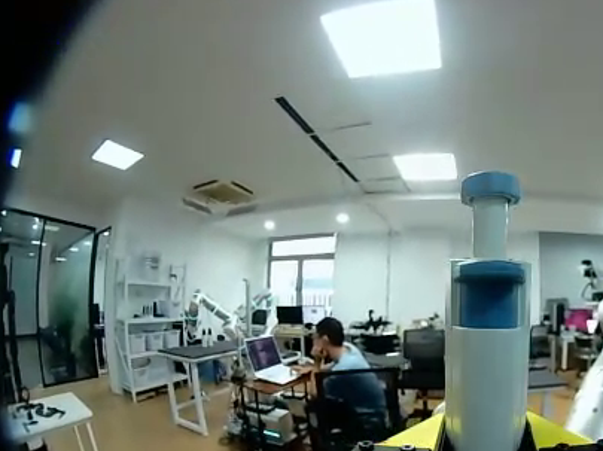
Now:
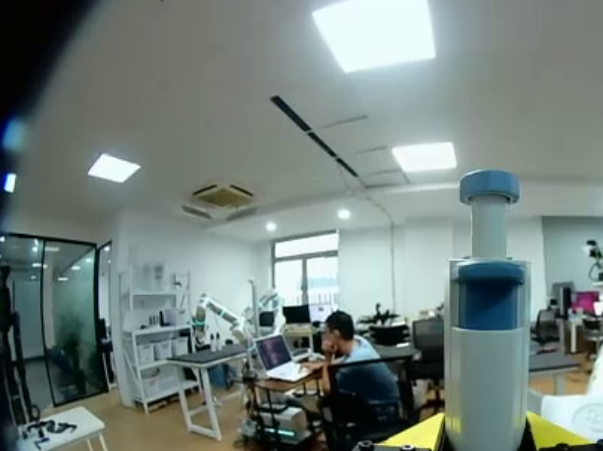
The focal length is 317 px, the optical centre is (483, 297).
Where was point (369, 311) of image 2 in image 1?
[362, 317]
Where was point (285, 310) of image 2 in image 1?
[278, 310]
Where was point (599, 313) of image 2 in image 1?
[591, 331]
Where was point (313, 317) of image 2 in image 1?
[306, 319]
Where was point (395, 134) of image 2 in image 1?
[397, 142]
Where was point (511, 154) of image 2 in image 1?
[512, 168]
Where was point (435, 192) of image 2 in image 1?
[434, 202]
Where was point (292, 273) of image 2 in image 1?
[288, 273]
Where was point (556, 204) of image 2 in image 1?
[553, 220]
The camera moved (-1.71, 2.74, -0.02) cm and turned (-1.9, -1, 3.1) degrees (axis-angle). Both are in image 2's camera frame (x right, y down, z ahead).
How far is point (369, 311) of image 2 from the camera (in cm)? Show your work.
Same point in image 1: (362, 317)
Lens distortion: too large to triangulate
Depth by eye ~ 527.2 cm
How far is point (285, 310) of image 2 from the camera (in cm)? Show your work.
Same point in image 1: (278, 310)
Lens distortion: too large to triangulate
Depth by eye ~ 511.9 cm
